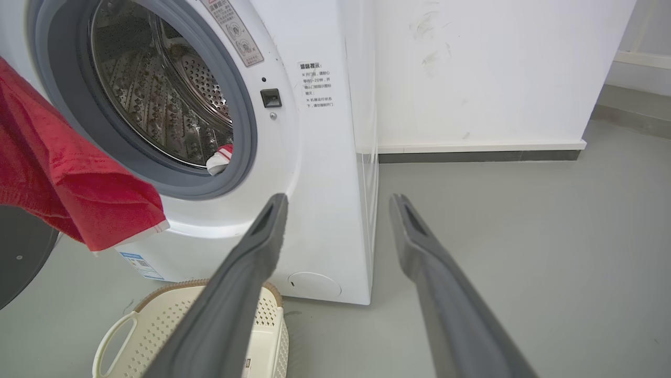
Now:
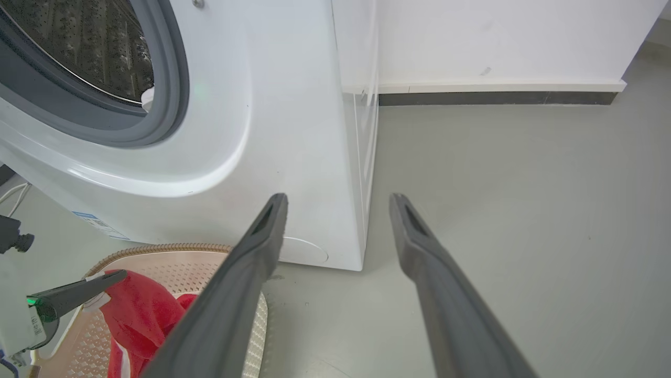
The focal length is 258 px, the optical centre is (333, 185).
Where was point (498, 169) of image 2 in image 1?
[483, 216]
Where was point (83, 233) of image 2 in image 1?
[117, 274]
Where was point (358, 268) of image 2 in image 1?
[367, 301]
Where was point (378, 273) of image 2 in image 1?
[385, 306]
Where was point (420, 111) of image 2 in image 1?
[414, 168]
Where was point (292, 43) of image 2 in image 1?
[329, 139]
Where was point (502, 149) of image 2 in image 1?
[486, 199]
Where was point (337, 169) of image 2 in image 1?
[353, 214]
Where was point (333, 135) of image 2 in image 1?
[351, 191]
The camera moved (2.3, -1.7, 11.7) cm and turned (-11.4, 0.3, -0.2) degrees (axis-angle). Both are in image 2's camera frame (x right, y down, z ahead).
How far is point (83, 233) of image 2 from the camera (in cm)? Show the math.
Same point in image 1: (117, 274)
Lens distortion: too large to triangulate
Depth by eye ≈ 67.8 cm
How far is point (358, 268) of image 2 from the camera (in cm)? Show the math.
Same point in image 1: (367, 301)
Lens distortion: small
Corrected for the turn = (367, 301) rotated by (11.4, -0.3, 0.2) degrees = (363, 244)
Parallax in y = 244 - 268 = -24 px
Pixels from centre = 244 - 185 = 59 px
Depth = (focal length * move down - pixels from centre * move ahead) / parallax = (258 * (-1.7) - 59 * 11.7) / (-24) = (-438.6 - 690.3) / (-24) = -1128.9 / (-24) = 47.0 cm
